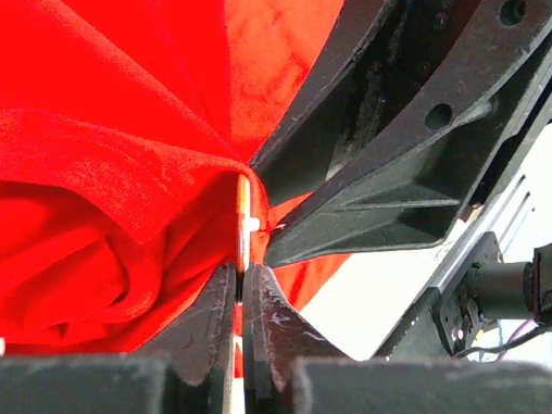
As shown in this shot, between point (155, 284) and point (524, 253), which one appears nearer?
point (155, 284)

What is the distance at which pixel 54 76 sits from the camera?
177 mm

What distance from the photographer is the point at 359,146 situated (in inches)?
7.85

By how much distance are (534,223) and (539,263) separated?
0.317 metres

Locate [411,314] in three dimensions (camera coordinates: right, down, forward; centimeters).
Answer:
(12.9, 10.3, 45.2)

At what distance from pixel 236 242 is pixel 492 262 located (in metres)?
0.487

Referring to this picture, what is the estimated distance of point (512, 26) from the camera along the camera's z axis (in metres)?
0.131

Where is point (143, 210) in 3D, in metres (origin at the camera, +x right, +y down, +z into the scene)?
(-0.042, 0.001, 0.147)

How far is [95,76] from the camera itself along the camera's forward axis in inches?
7.06

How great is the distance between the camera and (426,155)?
0.170 m

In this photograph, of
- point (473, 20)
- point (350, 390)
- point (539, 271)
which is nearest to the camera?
point (350, 390)

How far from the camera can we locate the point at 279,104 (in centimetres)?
35.4

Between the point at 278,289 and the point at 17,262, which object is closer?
the point at 278,289

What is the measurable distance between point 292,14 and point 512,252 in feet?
1.605

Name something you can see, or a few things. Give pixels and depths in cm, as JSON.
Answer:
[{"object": "brooch", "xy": [242, 221], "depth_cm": 13.7}, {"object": "shirt", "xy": [7, 114], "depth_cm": 16.0}]

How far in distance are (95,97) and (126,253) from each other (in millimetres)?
62

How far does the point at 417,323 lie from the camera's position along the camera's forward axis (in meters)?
0.452

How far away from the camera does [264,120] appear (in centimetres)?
34.0
